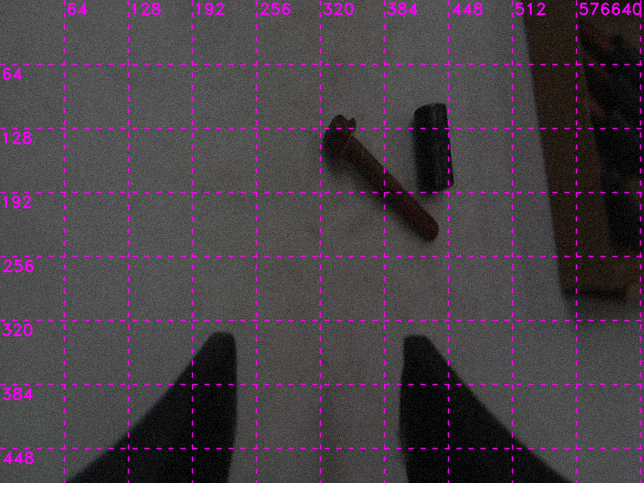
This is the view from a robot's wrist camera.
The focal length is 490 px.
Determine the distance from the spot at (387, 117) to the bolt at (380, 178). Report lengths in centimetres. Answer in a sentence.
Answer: Measured point to point, the spot at (387, 117) and the bolt at (380, 178) are 3.4 cm apart.
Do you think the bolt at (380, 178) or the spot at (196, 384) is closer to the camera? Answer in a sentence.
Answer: Of the bolt at (380, 178) and the spot at (196, 384), the camera is closer to the spot at (196, 384).
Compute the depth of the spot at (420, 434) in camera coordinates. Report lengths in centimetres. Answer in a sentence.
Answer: The range from the camera to the spot at (420, 434) is 10.6 cm.
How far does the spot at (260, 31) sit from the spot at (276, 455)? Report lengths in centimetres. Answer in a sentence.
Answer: The direct distance between the spot at (276, 455) and the spot at (260, 31) works out to 17.5 cm.
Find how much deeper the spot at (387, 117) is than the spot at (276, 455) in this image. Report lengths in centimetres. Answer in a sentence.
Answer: Depth-wise, the spot at (387, 117) exceeds the spot at (276, 455) by 3.2 cm.
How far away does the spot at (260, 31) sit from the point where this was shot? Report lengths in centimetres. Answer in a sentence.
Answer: From the lens, the spot at (260, 31) is about 21.9 cm away.
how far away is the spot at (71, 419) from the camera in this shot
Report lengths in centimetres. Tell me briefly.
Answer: The spot at (71, 419) sits 18.4 cm from the camera.
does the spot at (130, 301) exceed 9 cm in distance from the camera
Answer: yes
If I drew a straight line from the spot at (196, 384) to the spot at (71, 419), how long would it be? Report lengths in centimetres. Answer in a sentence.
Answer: The real-world distance between the spot at (196, 384) and the spot at (71, 419) is approximately 11.7 cm.
